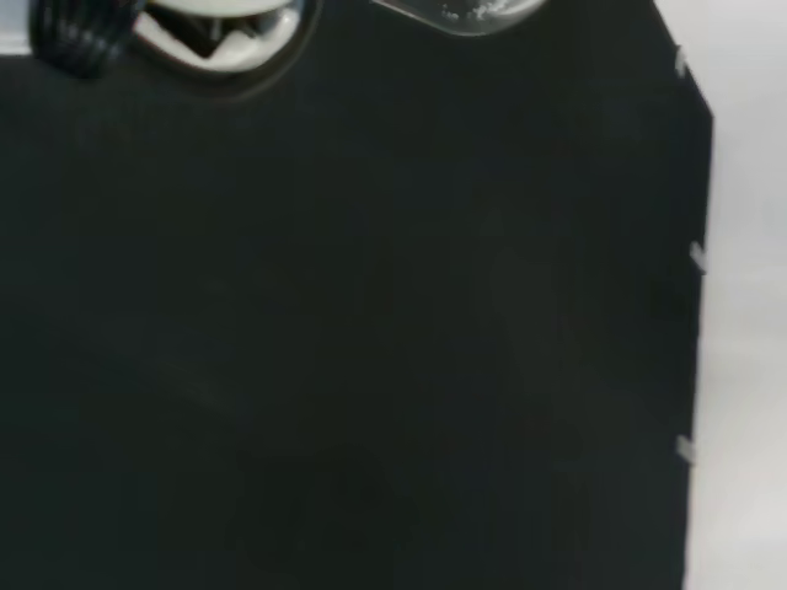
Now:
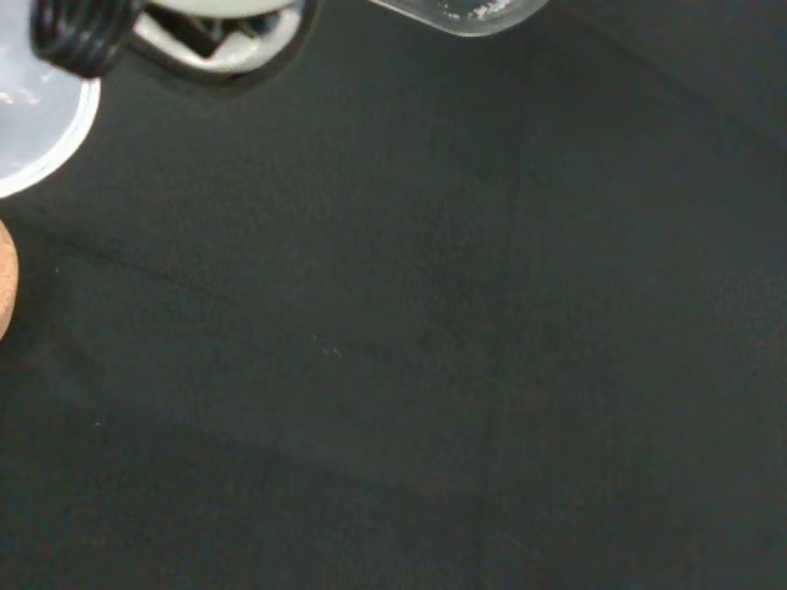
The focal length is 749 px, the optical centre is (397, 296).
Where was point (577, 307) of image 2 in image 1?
[434, 301]
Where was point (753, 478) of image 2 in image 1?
[525, 487]
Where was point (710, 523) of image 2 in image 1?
[482, 517]
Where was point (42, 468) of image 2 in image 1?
out of view
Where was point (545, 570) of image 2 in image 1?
[343, 529]
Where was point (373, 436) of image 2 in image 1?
[228, 371]
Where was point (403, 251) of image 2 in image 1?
[303, 201]
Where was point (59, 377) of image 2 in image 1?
out of view
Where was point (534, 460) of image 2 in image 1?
[361, 429]
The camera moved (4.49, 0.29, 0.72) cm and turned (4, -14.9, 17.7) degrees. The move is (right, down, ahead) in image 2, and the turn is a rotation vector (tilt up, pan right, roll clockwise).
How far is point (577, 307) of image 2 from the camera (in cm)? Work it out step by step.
In image 1: (434, 301)
Lens distortion: small
Corrected for the turn = (434, 301) rotated by (-4, 14.9, -17.7) degrees = (642, 311)
Shift in x = 642 − 577 = 65 px
Pixels from centre = 642 − 397 = 245 px
Depth = (focal length × move right − pixels from centre × move ahead) / shift = (749 × 4.49 − 245 × 0.72) / 65 = (3363.01 − 176.4) / 65 = 3186.61 / 65 = 49.0 cm
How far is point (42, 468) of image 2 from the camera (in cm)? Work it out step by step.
In image 1: out of view, so can't triangulate
Depth by eye ≈ 29.9 cm
